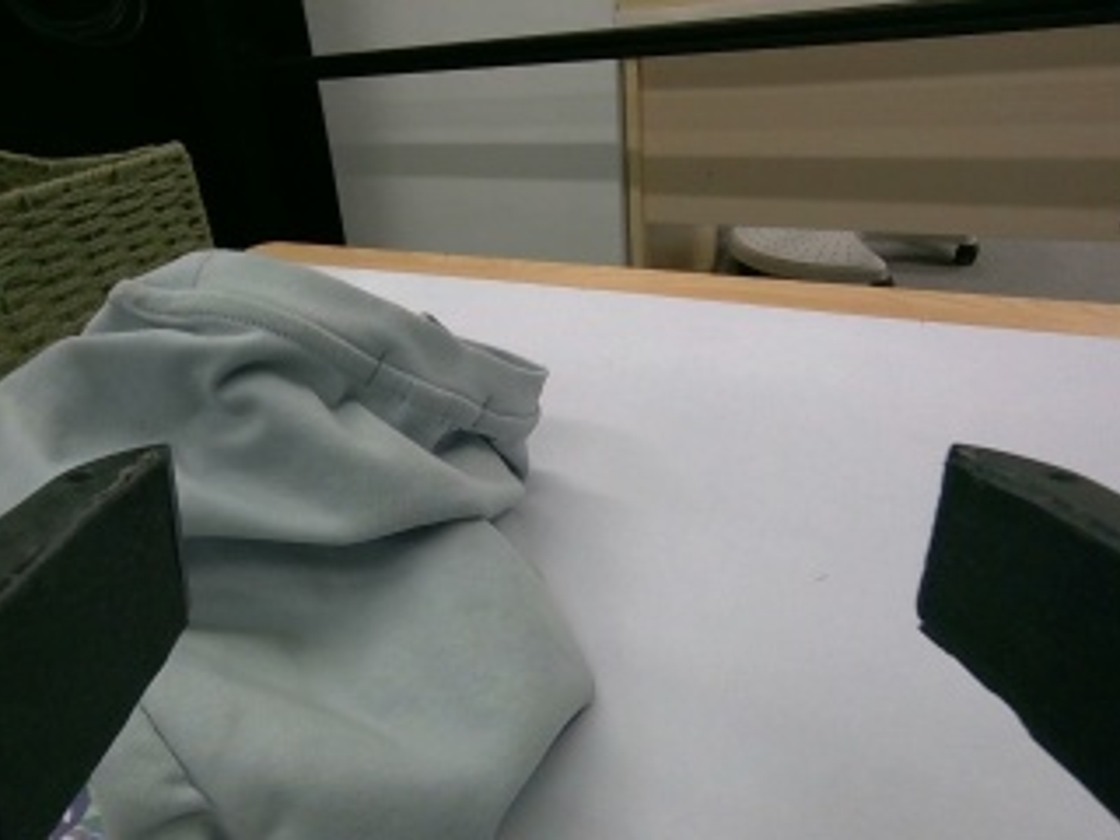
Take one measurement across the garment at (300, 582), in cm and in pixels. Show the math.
Actual span ≈ 18.1 cm
Edges: (10, 379), (540, 751)
Span in the image = √((540 − 10)² + (751 − 379)²) = 648 px
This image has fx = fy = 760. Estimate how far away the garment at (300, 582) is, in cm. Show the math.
Depth = focal length × actual span / span in the image = 760 × 18.1 / 648 = 21.2 cm
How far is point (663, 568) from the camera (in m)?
0.268
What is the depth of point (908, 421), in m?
0.327
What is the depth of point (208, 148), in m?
1.620
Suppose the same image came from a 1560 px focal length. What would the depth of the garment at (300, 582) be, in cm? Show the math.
Depth = focal length × actual span / span in the image = 1560 × 18.1 / 648 = 43.6 cm
